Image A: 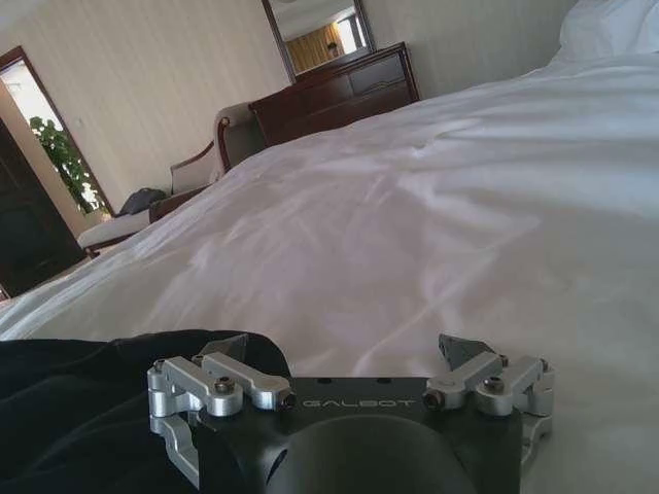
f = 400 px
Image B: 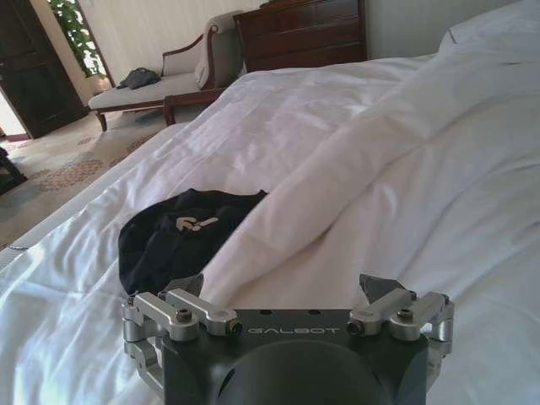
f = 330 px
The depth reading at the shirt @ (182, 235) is 558 mm.
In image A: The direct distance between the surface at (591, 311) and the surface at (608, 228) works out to 81 mm.
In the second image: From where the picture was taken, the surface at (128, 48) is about 3999 mm away.
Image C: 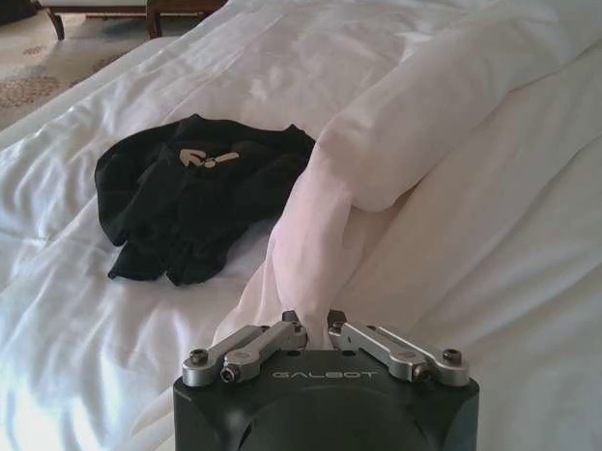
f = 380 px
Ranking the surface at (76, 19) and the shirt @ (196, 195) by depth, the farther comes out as the surface at (76, 19).
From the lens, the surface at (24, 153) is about 629 mm away.
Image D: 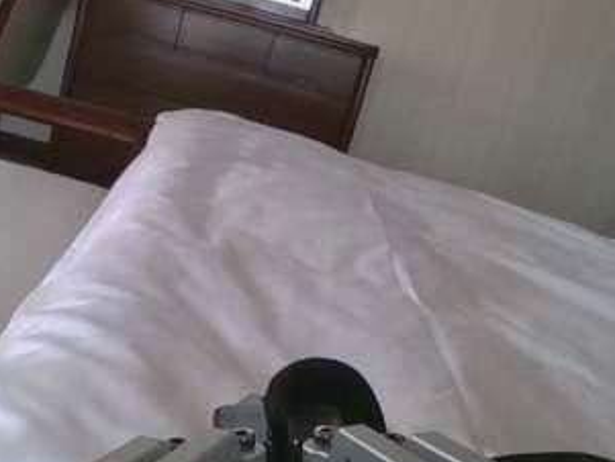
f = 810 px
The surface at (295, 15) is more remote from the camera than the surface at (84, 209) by 2074 mm.
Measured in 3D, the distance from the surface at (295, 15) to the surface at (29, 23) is 1130 mm.
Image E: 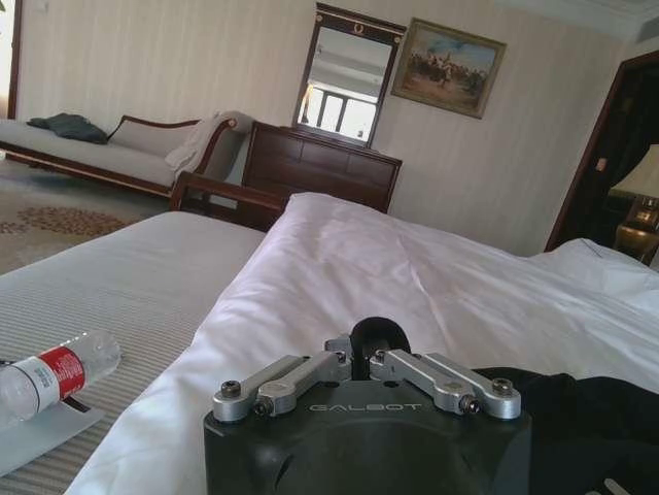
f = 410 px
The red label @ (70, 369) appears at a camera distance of 478 mm.
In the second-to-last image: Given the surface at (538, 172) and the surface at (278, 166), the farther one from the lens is the surface at (538, 172).
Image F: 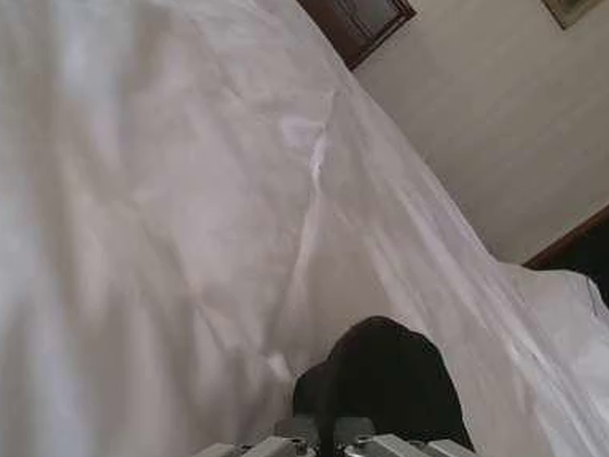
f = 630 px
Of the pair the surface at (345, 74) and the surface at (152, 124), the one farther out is the surface at (345, 74).
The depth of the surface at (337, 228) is 476 mm.
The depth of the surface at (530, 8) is 3215 mm.
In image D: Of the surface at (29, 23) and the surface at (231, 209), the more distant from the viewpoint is the surface at (29, 23).
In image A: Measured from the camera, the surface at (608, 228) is 244 mm away.
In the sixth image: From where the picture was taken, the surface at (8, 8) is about 310 mm away.
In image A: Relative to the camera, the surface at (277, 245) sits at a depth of 418 mm.
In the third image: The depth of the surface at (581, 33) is 379 mm.
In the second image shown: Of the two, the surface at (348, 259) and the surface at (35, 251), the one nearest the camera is the surface at (348, 259).
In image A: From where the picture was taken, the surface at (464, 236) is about 305 mm away.
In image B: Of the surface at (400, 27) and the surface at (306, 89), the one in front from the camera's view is the surface at (306, 89).
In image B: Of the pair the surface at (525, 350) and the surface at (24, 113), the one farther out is the surface at (24, 113).
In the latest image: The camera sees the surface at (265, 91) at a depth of 631 mm.
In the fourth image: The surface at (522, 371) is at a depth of 680 mm.
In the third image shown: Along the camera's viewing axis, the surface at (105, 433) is 314 mm out.
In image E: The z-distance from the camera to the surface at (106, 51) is 3317 mm.
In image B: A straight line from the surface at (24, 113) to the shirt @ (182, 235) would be 4814 mm long.
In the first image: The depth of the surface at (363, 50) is 2982 mm.
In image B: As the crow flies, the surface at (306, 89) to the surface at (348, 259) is 1100 mm.
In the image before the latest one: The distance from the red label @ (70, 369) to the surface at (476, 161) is 3548 mm.
